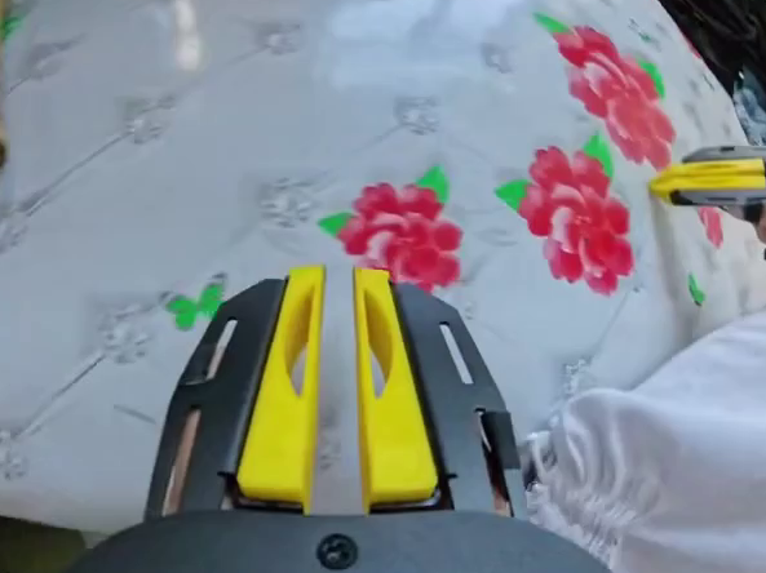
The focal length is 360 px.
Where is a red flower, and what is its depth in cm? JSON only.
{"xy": [402, 234], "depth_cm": 27.2}
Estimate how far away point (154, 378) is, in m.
0.218
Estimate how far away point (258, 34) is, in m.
0.287
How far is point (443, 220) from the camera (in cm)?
28.1
